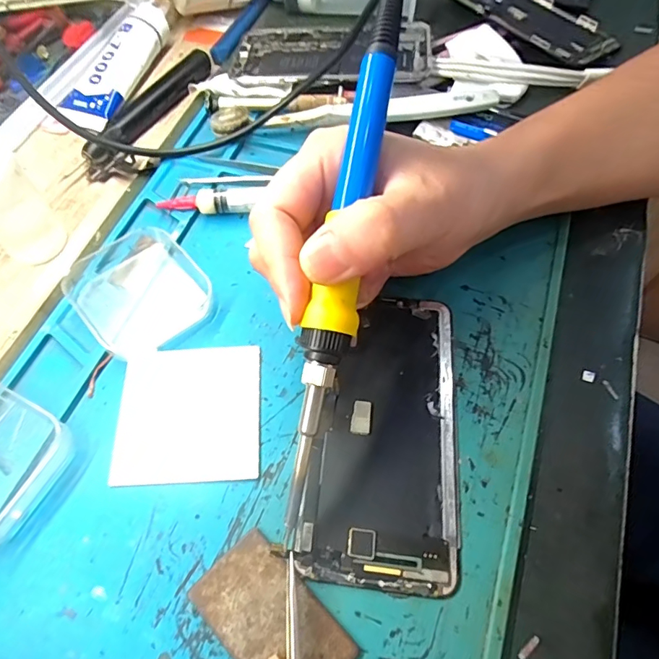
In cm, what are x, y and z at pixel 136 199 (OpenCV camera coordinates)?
(-12.2, -8.0, 28.3)

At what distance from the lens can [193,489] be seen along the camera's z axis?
19.3cm

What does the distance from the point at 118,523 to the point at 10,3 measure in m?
0.35

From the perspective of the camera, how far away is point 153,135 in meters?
0.33

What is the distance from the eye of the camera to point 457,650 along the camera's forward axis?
165 mm

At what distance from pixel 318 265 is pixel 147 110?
24.1 cm

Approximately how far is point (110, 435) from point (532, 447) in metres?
0.19

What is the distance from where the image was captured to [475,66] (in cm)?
33.7

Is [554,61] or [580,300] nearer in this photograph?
[580,300]

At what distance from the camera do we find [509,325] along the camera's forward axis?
24.0 centimetres

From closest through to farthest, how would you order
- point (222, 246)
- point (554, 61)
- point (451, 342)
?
point (451, 342)
point (222, 246)
point (554, 61)

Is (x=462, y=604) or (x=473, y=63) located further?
(x=473, y=63)

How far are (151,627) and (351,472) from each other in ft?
0.33

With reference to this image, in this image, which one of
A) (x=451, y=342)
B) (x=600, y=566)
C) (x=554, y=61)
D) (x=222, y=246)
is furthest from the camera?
(x=554, y=61)

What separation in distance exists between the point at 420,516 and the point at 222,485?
3.38 inches

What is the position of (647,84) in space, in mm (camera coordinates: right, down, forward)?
(154, -118, 244)

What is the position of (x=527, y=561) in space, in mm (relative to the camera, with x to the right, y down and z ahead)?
(80, 95, 185)

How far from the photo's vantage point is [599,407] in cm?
22.0

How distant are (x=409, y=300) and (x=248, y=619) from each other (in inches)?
6.55

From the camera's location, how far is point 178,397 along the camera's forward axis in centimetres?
21.8

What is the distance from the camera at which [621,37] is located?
1.225 ft

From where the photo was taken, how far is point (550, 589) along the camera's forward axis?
0.18 meters

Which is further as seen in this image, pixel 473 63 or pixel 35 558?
pixel 473 63
